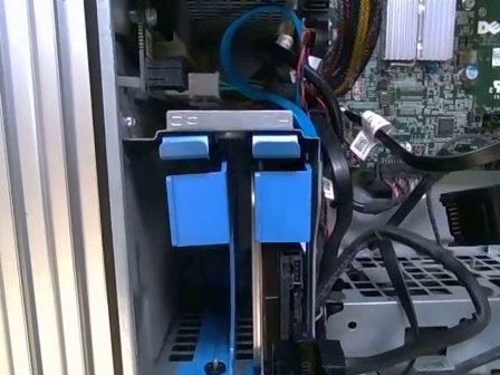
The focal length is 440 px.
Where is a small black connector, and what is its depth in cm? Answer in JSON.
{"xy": [478, 212], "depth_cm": 10.5}
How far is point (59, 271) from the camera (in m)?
0.317
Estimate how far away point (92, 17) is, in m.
0.133
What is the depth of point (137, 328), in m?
0.168
